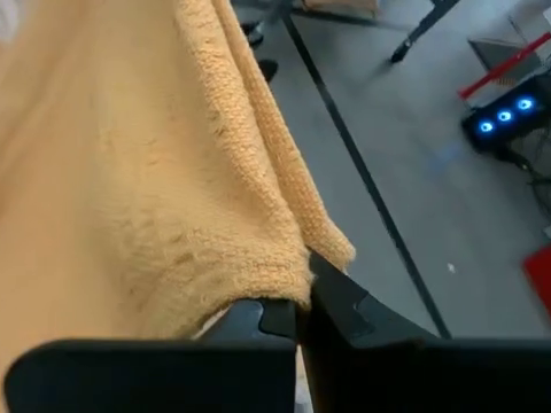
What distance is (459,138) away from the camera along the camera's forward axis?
259.7cm

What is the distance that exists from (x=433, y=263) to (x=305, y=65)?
4.032 ft

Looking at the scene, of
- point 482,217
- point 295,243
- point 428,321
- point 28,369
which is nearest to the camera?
point 28,369

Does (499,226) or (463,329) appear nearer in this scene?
(463,329)

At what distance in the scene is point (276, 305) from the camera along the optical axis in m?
0.070

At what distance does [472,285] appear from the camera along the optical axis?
79.69 inches

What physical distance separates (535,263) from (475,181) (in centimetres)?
61.2

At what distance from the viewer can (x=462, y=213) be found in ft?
7.384

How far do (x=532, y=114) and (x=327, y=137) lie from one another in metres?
1.545

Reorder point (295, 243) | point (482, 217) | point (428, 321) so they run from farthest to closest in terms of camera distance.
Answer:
point (482, 217), point (428, 321), point (295, 243)

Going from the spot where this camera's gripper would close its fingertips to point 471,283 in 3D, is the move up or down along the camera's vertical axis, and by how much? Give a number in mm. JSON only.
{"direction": "down", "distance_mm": 397}

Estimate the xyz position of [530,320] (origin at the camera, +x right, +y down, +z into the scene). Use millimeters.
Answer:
(1474, 661, 2191)

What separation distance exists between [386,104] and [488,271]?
3.715 feet

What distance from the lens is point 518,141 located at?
293.6cm

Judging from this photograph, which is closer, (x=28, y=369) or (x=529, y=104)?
(x=28, y=369)

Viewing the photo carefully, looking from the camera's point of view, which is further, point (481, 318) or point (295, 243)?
point (481, 318)

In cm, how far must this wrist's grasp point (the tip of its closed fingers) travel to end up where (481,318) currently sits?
219.8

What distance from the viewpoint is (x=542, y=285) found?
2345 millimetres

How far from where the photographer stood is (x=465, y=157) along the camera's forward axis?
2.546 meters

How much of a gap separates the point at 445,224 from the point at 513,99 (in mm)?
1094

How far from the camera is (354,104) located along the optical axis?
2.082 m

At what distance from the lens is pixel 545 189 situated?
2.949 metres

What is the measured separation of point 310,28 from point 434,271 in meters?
1.508

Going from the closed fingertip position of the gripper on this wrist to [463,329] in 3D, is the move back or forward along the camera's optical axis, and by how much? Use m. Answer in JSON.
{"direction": "forward", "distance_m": 1.729}

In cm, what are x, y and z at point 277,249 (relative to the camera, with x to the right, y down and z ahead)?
(0.0, 1.1, 9.3)

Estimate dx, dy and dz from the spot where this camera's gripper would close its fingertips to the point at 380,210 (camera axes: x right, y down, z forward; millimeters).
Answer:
(511, 1, 1751)

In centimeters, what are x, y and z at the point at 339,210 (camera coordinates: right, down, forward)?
(28.6, 1.8, 170.2)
